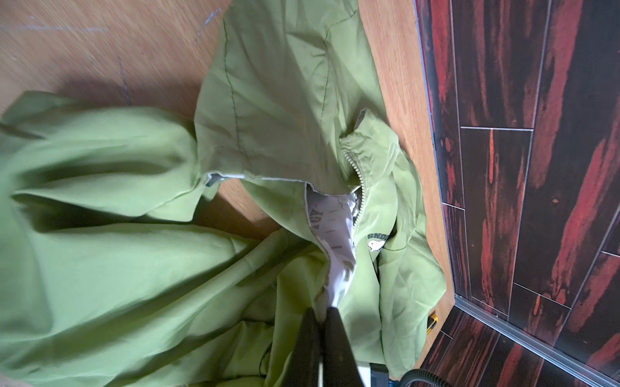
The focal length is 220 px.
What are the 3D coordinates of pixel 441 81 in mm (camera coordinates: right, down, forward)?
(226, -201, 403)

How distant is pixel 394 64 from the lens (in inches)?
13.23

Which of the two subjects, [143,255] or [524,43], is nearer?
[143,255]

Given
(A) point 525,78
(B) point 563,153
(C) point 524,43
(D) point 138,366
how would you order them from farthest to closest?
(B) point 563,153
(A) point 525,78
(C) point 524,43
(D) point 138,366

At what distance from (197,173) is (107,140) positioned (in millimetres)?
55

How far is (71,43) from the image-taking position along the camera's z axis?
0.466ft

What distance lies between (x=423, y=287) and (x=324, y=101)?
370mm

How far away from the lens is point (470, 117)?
0.40 meters

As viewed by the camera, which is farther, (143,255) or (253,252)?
(253,252)

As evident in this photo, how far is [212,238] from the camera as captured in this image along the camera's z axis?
198 mm

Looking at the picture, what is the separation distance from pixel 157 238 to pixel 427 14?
1.535ft

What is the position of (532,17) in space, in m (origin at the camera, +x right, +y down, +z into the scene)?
(0.268, -0.213, 0.274)

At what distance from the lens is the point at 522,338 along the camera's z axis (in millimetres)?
717

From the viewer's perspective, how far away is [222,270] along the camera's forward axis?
0.692ft

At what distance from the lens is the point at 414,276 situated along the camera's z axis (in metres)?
0.42

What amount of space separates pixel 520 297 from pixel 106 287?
0.88 m

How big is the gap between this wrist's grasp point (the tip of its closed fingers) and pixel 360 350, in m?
0.37

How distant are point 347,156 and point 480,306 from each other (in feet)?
2.94

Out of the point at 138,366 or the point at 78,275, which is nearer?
the point at 78,275

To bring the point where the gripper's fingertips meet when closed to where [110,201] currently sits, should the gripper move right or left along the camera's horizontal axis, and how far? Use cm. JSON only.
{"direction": "left", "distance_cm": 13.8}

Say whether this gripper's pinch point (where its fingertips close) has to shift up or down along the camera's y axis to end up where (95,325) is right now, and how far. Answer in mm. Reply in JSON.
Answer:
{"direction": "down", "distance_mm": 33}

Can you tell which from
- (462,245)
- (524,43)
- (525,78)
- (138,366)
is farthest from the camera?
(462,245)

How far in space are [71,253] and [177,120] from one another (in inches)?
4.03

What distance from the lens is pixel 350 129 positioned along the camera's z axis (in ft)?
0.89

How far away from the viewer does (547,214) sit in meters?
0.41

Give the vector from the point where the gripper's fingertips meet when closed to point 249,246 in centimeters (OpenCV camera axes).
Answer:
(-7.3, -0.2, 13.6)

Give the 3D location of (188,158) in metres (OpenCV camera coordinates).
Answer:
(-0.104, -0.029, 0.173)
